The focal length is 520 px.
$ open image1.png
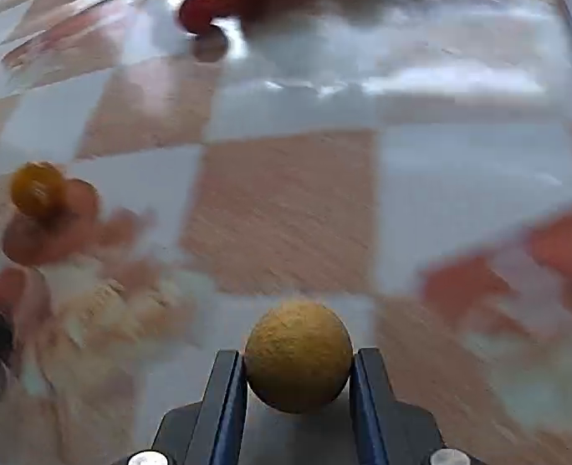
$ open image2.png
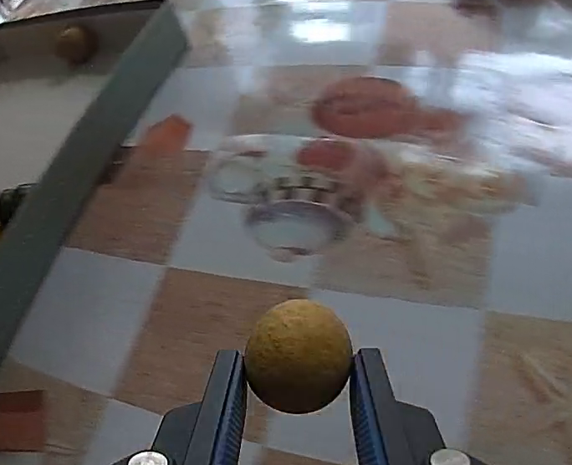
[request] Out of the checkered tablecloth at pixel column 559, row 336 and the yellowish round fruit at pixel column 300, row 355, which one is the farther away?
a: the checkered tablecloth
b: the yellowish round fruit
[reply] a
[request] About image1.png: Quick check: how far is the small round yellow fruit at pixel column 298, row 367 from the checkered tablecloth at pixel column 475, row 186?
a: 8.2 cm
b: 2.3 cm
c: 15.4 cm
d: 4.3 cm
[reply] a
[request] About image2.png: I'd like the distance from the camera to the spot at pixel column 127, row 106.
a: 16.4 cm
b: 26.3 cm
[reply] b
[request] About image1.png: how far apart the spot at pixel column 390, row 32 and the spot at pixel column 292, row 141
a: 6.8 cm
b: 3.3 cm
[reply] a
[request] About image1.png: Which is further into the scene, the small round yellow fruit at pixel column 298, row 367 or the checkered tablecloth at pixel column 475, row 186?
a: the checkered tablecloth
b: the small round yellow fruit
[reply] a
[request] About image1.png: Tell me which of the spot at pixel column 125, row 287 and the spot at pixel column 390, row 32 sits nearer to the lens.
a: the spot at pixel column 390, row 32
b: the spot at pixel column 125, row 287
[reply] b
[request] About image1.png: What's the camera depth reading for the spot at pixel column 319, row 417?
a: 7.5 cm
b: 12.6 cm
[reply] b
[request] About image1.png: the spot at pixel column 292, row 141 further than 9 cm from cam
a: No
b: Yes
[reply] b
